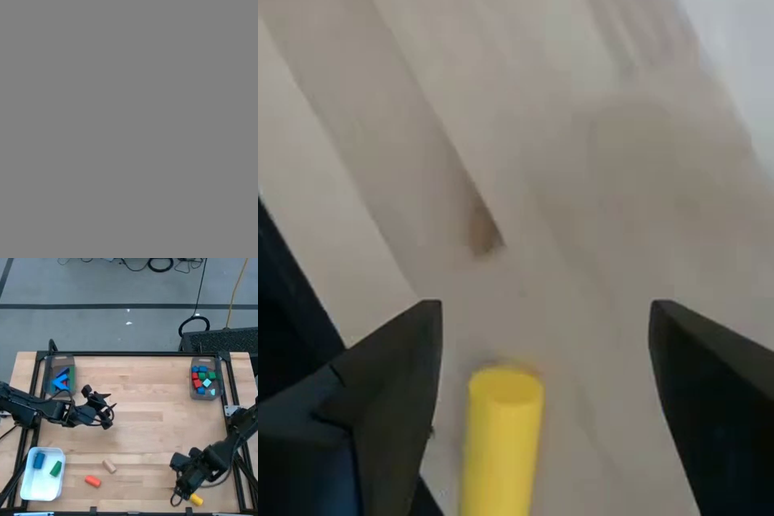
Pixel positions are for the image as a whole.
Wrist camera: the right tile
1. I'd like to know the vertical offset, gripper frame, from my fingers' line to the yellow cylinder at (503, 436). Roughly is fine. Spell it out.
Down: nine centimetres.
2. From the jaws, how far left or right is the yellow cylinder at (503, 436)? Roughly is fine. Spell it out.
Left: one centimetre.
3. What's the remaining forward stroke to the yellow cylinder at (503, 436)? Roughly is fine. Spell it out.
Six centimetres.
